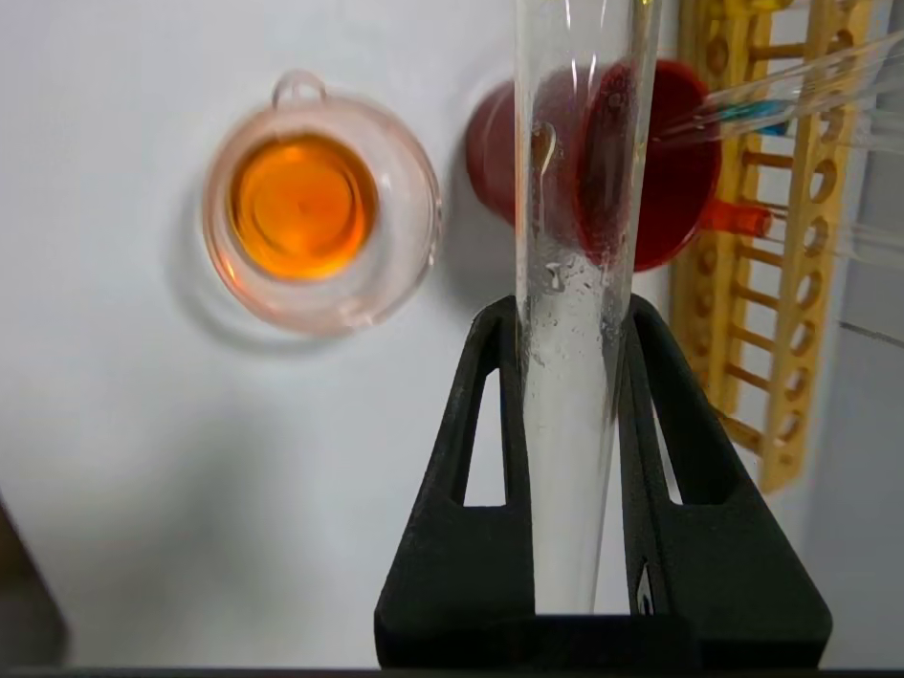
Give the pixel coordinates of a wooden rack.
[786, 275]

Please tell me the depth of the red cup as seen from the camera. Tell me briefly.
The red cup sits about 27.9cm away.

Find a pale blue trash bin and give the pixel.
I can't answer that: there isn't a pale blue trash bin in the photo.

